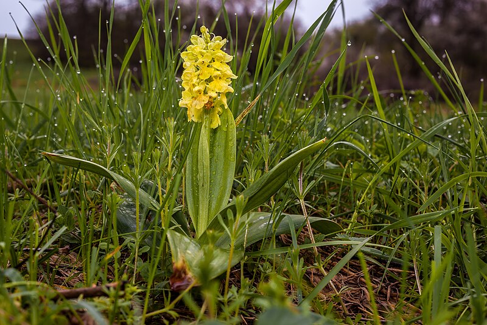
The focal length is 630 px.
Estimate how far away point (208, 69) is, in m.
0.492
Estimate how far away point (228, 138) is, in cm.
52.5
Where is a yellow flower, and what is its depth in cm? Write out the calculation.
Position in the image: (206, 77)
Edges: (207, 28), (210, 126)
Size in pixels = sqrt((210 - 207)^2 + (126 - 28)^2) = 98 px
True size ≈ 7.7 cm
Depth = focal length * true size / size in pixels = 630 * 7.7 / 98 = 49.5 cm
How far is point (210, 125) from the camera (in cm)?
51.7
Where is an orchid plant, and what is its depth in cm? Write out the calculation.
Position in the image: (210, 177)
Edges: (201, 28), (218, 275)
Size in pixels = sqrt((218 - 201)^2 + (275 - 28)^2) = 248 px
True size ≈ 19.4 cm
Depth = focal length * true size / size in pixels = 630 * 19.4 / 248 = 49.3 cm
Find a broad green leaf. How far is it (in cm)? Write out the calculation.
Position in the image: (274, 228)
Edges: (217, 240), (336, 223)
Size in pixels = sqrt((336 - 217)^2 + (240 - 223)^2) = 120 px
True size ≈ 9.7 cm
Depth = focal length * true size / size in pixels = 630 * 9.7 / 120 = 50.9 cm
